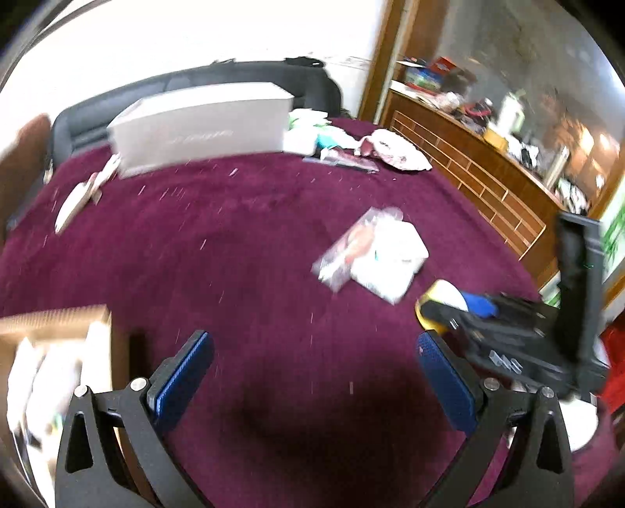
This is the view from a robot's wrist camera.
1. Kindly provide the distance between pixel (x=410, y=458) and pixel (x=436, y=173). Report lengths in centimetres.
They're about 49.0 centimetres apart.
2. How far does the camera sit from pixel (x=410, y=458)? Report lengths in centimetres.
Maybe 12.6 centimetres.
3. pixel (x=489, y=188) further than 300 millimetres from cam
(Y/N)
Y
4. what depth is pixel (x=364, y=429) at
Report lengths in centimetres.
Close to 14.1 centimetres.
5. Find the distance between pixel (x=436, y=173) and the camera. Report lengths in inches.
Around 16.9 inches.
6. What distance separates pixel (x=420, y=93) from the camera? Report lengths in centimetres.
Estimated at 87.2 centimetres.
